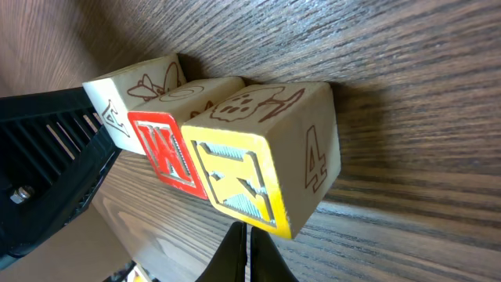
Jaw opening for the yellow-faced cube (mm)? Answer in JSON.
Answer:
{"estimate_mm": 40}
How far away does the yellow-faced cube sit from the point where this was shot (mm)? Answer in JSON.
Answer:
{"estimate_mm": 49}
